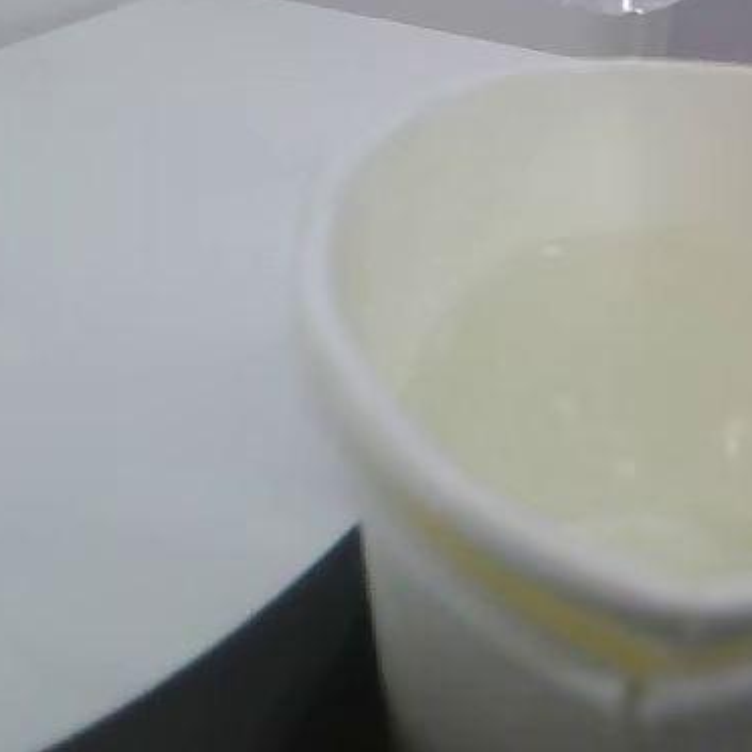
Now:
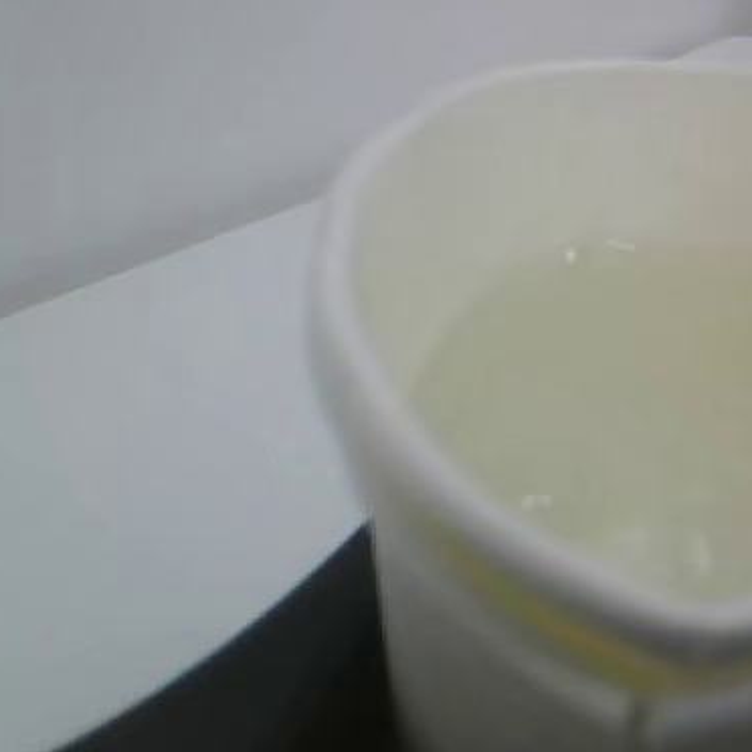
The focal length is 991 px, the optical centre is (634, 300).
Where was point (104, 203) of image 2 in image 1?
out of view
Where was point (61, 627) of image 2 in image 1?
out of view
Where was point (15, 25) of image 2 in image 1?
out of view
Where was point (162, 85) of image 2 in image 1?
out of view
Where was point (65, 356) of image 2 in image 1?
out of view
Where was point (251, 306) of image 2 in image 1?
out of view
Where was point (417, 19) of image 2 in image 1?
out of view
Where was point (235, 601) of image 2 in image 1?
out of view
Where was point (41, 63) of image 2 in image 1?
out of view
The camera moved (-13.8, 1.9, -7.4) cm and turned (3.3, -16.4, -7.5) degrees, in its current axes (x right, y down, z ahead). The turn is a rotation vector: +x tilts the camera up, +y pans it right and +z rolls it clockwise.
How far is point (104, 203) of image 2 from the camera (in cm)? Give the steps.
Match in image 1: out of view, so can't triangulate
Estimated depth ≈ 38.4 cm
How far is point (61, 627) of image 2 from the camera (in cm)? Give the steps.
Match in image 1: out of view, so can't triangulate
Estimated depth ≈ 24.4 cm
